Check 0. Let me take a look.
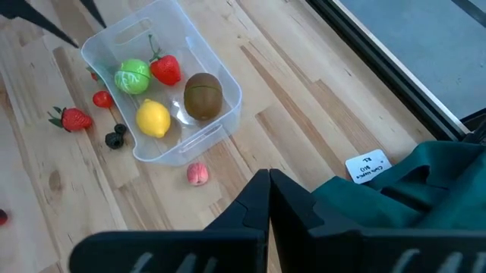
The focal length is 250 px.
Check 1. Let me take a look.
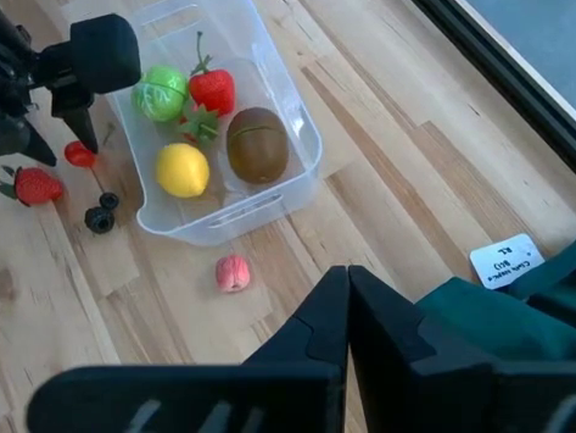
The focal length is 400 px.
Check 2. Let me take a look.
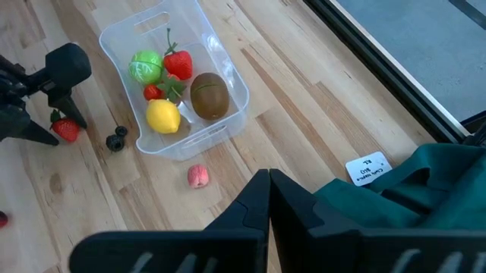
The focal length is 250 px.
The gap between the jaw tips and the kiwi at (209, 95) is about 0.244 metres.
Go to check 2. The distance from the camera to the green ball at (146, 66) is 0.355 metres.
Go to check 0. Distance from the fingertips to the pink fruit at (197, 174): 0.232 metres.
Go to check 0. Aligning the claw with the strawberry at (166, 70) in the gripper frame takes 0.127 metres to the left and 0.021 metres up.
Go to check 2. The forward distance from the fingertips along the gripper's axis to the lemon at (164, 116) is 0.230 metres.
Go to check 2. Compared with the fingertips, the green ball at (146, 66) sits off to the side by 0.155 metres to the left.
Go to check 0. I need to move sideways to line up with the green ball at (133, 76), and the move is 0.174 metres to the left.
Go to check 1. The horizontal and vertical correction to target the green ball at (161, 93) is 0.146 metres to the left and 0.033 metres up.
